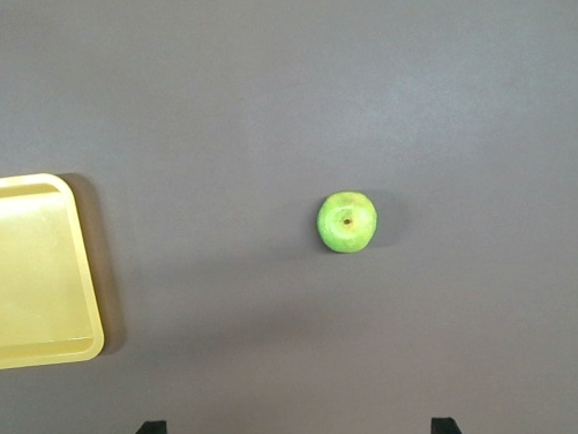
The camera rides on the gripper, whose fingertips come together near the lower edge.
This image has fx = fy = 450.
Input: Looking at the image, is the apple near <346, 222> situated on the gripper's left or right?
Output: Right.
